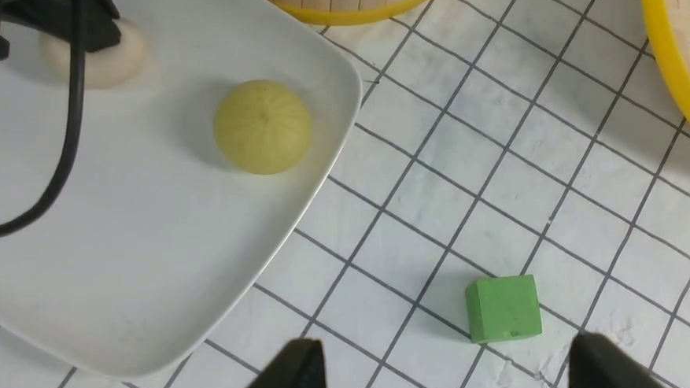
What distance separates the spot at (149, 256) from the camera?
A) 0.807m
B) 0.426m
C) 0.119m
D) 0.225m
B
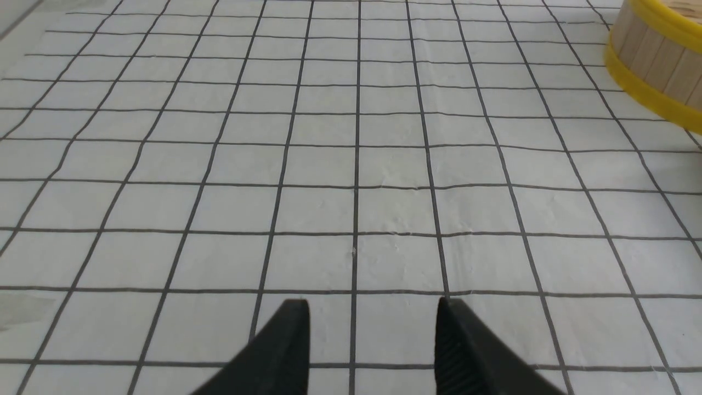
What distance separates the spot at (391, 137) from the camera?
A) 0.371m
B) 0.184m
A
